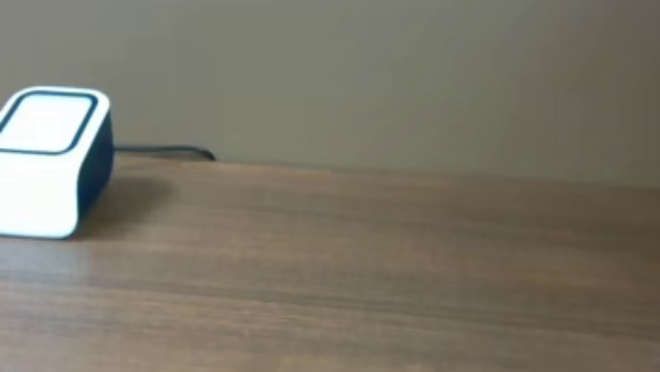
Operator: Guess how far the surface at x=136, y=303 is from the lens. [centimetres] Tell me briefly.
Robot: In camera coordinates, the surface at x=136, y=303 has a depth of 41.5 centimetres.
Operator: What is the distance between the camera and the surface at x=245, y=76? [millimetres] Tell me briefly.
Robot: The camera sees the surface at x=245, y=76 at a depth of 613 millimetres.
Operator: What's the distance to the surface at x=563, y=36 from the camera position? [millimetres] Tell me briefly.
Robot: The surface at x=563, y=36 is at a depth of 588 millimetres.
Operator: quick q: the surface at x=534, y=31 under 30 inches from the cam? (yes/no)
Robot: Yes
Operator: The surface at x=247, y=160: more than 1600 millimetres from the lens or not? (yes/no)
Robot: No
